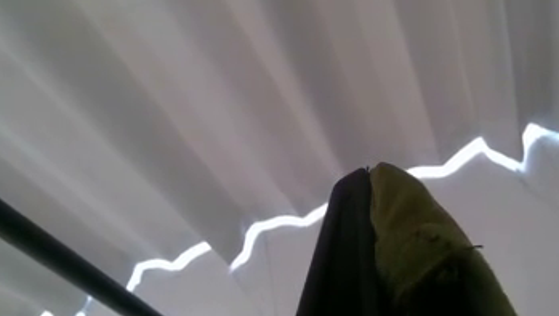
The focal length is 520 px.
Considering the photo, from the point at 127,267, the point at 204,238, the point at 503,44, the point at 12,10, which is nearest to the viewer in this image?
the point at 12,10

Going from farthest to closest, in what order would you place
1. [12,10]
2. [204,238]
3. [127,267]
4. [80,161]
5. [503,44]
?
1. [127,267]
2. [204,238]
3. [80,161]
4. [503,44]
5. [12,10]

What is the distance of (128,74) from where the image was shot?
42.18 inches

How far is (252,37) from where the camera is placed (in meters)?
1.041

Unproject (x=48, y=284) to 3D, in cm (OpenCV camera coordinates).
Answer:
(-64.9, 36.2, 151.1)

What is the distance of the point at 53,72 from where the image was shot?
3.366ft

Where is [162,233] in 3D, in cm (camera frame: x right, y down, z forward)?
(-32.1, 21.4, 148.0)

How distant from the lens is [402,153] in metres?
1.353

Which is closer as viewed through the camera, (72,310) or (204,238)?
(204,238)

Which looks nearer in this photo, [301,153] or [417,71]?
[417,71]

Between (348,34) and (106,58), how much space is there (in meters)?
0.473

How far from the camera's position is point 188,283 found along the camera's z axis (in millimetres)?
1506

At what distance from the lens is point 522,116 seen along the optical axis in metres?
1.239

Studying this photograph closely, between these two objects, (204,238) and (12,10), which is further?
(204,238)

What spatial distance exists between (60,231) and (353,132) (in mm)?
807

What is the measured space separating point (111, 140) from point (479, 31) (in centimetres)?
81.7

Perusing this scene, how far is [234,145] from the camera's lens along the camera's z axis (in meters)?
1.254

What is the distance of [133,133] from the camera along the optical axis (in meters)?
1.172

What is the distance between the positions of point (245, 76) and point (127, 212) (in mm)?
539

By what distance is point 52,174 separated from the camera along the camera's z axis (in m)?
1.257

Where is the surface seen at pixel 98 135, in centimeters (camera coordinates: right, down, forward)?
(-37.6, -4.5, 114.2)

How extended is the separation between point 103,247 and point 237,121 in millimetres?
608

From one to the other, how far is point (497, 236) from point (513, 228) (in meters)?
0.043
